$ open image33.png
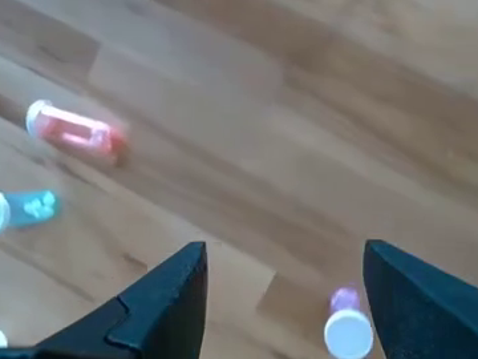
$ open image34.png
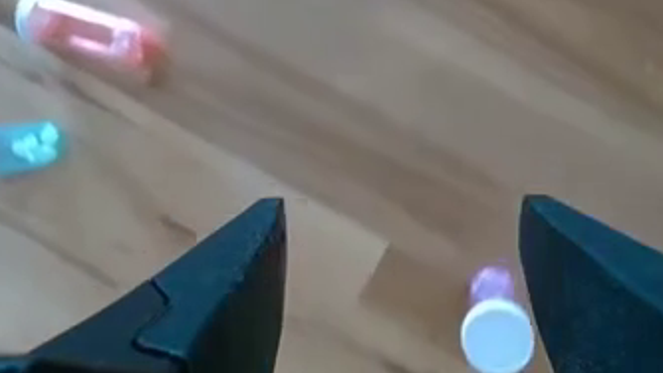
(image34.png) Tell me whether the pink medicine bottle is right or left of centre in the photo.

left

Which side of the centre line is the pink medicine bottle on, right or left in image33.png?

left

